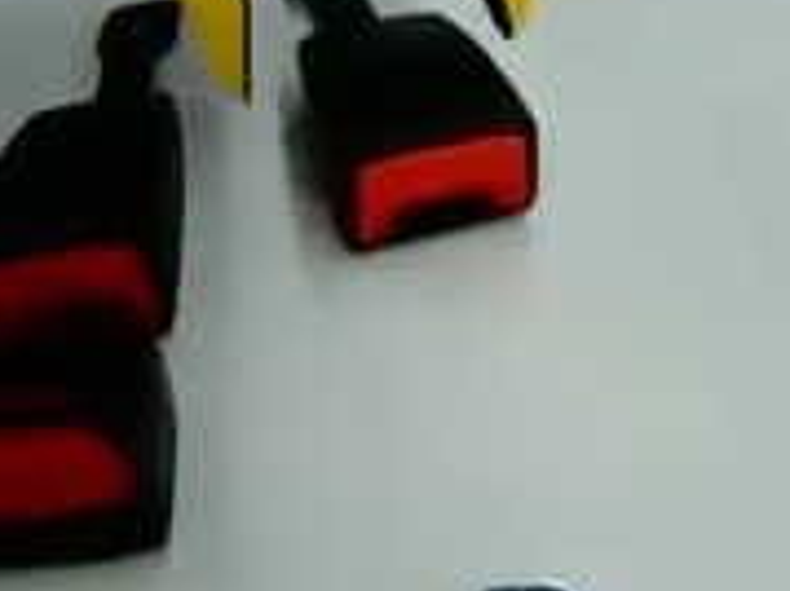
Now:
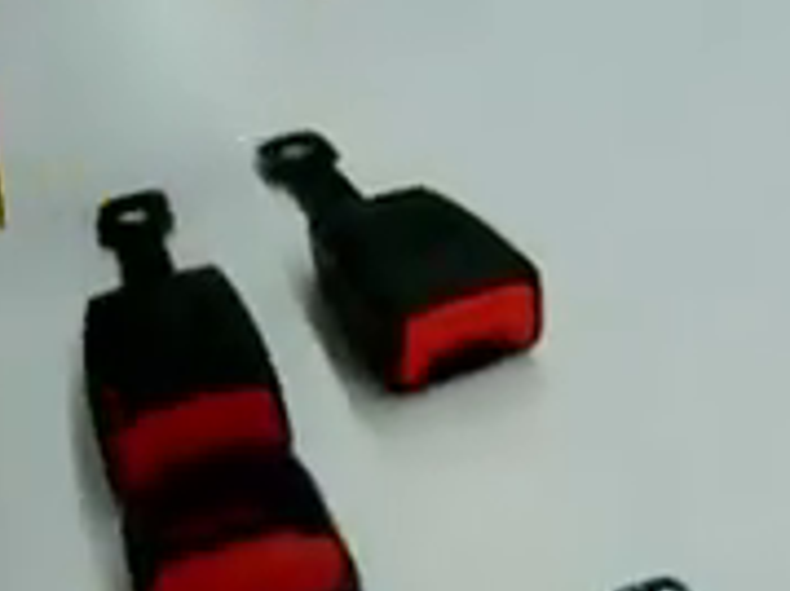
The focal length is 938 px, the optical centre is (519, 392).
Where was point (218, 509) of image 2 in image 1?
[33, 384]
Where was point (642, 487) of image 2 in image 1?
[594, 446]
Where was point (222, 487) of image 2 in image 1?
[57, 353]
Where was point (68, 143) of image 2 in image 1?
out of view
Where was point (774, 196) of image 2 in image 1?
out of view
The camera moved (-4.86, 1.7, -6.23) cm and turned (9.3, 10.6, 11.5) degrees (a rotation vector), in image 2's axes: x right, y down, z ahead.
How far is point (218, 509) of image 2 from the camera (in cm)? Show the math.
Match in image 1: (33, 384)
Lens distortion: too large to triangulate
Depth by eye: about 20.2 cm
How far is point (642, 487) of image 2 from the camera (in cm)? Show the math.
Match in image 1: (594, 446)
Lens distortion: small
Without the rotation = (594, 446) rotated by (-9.3, -10.6, -11.5) degrees = (446, 602)
Disparity in x = 446 - 642 = -196 px
Pixels from centre = 446 - 519 = -73 px
Depth = (focal length * move right - pixels from centre * move ahead) / disparity = (938 * (-4.86) - (-73) * (-6.23)) / (-196) = (-4558.68 - 454.79) / (-196) = -5013.47 / (-196) = 25.6 cm
